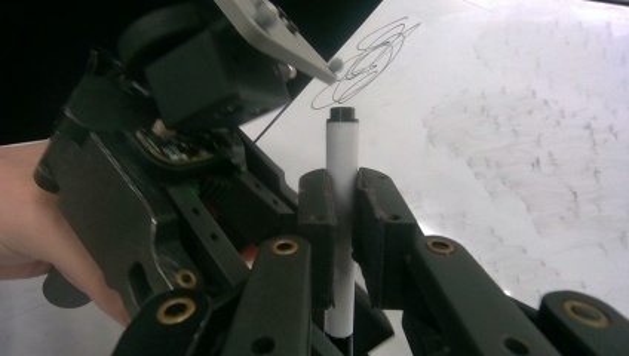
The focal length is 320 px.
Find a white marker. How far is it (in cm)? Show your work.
Pixel: (340, 149)
Edge pixels: (341, 337), (342, 107)
Apparent size = √((342 − 341)² + (337 − 107)²) = 230 px
Actual size ≈ 7.7 cm
Depth = focal length × actual size ÷ apparent size = 320 × 7.7 ÷ 230 = 10.7 cm
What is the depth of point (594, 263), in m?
0.169
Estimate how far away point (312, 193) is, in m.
0.092
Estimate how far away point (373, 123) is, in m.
0.270
